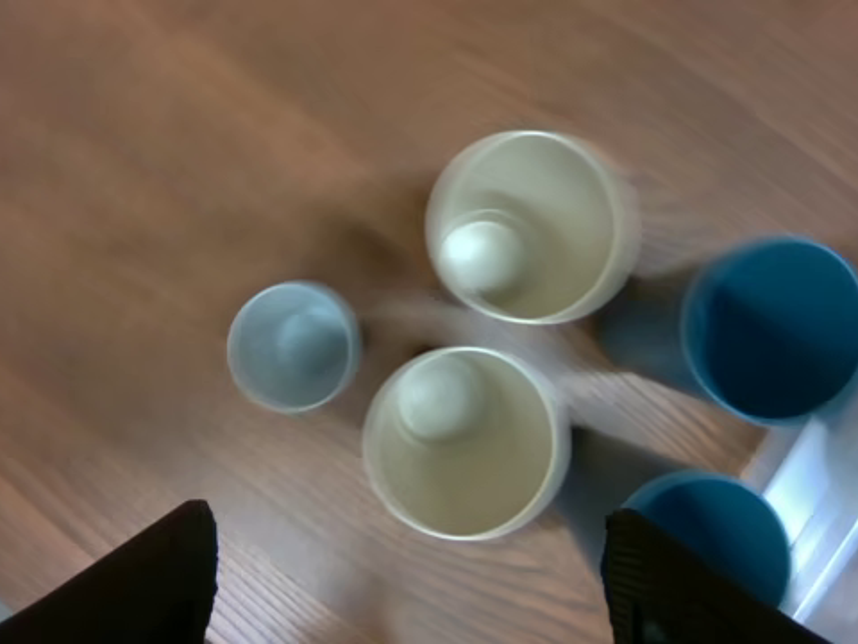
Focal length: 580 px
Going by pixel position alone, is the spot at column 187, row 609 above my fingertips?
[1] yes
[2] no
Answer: 2
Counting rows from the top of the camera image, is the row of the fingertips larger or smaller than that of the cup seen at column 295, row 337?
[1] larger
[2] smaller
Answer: 1
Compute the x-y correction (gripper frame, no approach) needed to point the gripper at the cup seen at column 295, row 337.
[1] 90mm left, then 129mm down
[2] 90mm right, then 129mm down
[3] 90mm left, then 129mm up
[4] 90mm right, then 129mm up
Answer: 1
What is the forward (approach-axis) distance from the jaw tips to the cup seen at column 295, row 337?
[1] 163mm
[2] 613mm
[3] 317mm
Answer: 3
